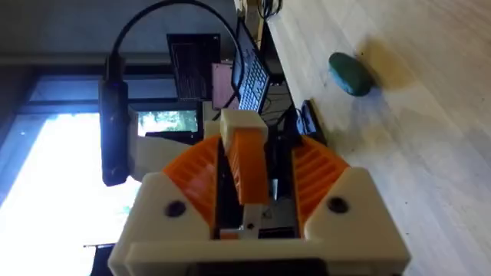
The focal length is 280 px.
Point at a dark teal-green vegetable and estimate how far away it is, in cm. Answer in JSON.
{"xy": [351, 74], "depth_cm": 32.2}
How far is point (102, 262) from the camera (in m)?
1.938
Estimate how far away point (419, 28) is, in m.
0.261
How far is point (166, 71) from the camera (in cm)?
424.1
